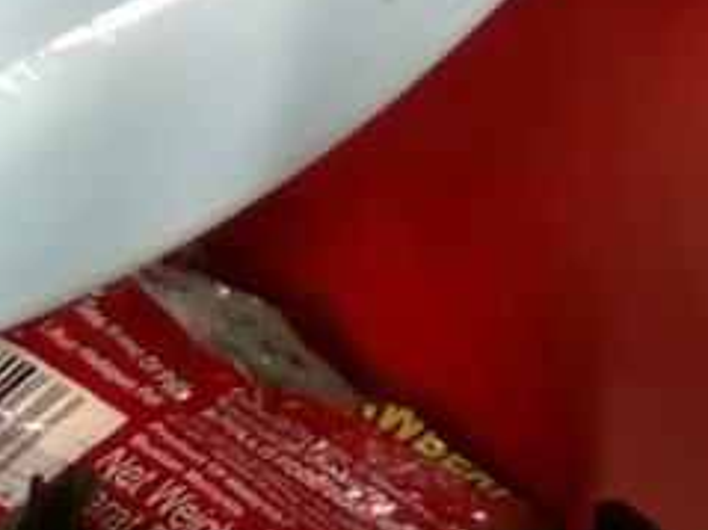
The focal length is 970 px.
**Question:** How far is pixel (656, 84) from where the picture was taken? Reply in plain English.
**Answer:** Somewhere near 8.6cm.

**Question:** Find the red wrapper and give the pixel.
**Answer:** (268, 522)

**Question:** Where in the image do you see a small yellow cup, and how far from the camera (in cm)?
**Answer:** I can't find the small yellow cup in this picture.

